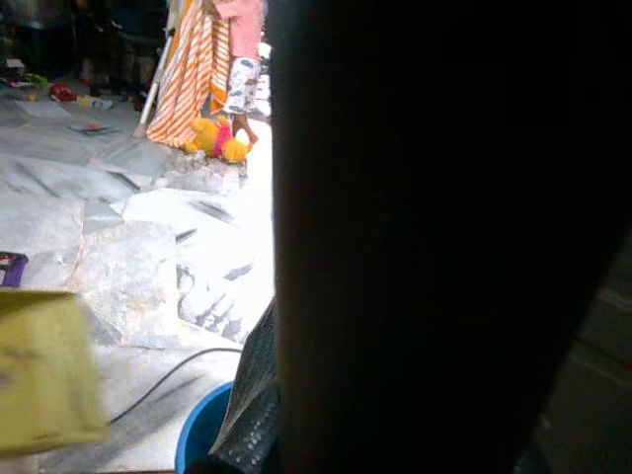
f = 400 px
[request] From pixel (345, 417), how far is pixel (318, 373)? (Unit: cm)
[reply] About 0.8 cm
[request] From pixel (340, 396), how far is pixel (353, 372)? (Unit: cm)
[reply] About 0.5 cm
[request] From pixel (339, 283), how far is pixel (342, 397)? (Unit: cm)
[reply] About 1.9 cm
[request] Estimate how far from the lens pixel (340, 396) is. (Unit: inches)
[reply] About 2.6 in
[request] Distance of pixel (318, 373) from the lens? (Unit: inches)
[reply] About 2.7 in
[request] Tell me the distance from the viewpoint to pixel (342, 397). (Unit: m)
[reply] About 0.067 m
